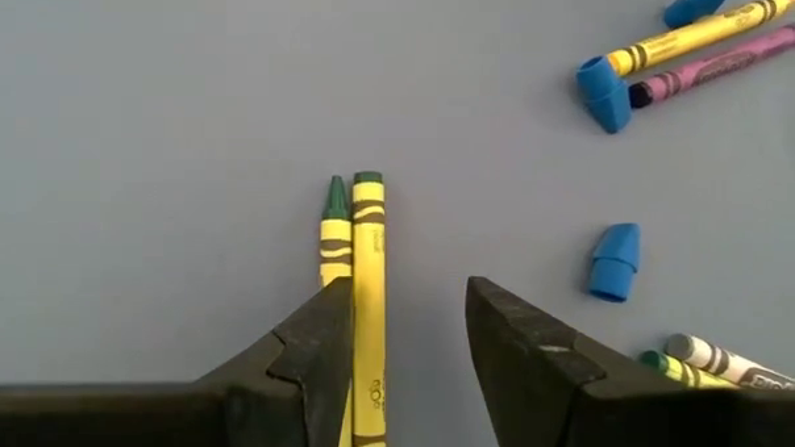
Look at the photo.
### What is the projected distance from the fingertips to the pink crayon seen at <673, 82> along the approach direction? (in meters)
Around 0.051 m.

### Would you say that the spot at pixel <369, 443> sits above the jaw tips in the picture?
No.

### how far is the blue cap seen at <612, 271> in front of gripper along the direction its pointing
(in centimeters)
Around 1.7 cm.

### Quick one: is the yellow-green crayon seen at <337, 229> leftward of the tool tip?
Yes.

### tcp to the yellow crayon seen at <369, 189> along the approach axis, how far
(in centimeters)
Around 1.9 cm.

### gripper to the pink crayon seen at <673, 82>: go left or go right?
Right.

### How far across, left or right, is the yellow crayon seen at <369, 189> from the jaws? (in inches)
0.4 in to the left.

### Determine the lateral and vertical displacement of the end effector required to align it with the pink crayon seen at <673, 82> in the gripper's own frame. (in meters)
0.088 m to the right, 0.051 m up.

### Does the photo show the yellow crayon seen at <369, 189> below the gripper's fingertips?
No.

